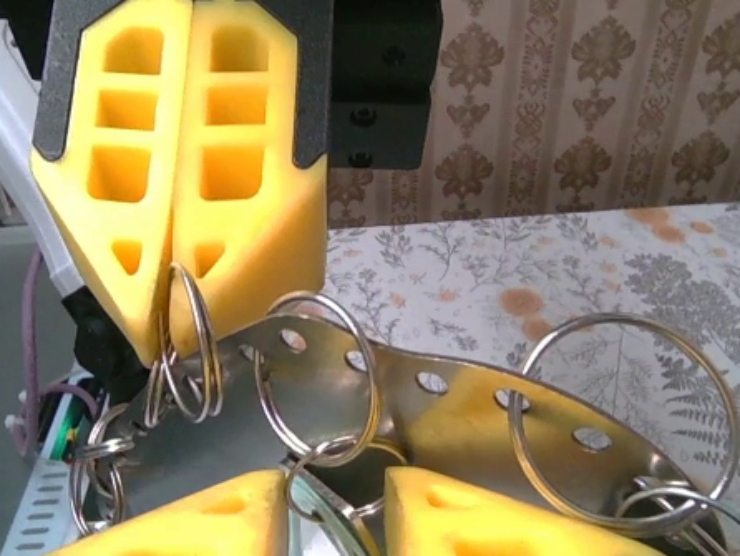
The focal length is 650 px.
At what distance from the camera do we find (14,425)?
483 millimetres

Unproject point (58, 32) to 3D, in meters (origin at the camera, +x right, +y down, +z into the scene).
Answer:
(-0.057, -0.045, 0.112)

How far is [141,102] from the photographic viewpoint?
111 mm

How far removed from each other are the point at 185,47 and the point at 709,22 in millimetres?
732

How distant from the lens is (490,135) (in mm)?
744

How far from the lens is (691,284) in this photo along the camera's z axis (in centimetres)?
62.4

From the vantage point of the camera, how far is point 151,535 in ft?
0.233

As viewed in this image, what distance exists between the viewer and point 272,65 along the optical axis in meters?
0.112

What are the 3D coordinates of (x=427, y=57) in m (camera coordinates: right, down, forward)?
(0.014, -0.053, 0.154)

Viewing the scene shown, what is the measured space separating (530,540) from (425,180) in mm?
717

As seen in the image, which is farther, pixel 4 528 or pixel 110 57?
pixel 4 528

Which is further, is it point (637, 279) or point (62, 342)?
point (637, 279)

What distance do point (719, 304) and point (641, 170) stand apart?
0.244 meters

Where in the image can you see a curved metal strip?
[458,404]

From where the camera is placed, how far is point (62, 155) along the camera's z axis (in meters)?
0.106

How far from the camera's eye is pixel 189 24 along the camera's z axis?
0.114 metres

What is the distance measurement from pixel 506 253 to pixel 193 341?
593 mm

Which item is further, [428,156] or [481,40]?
[428,156]
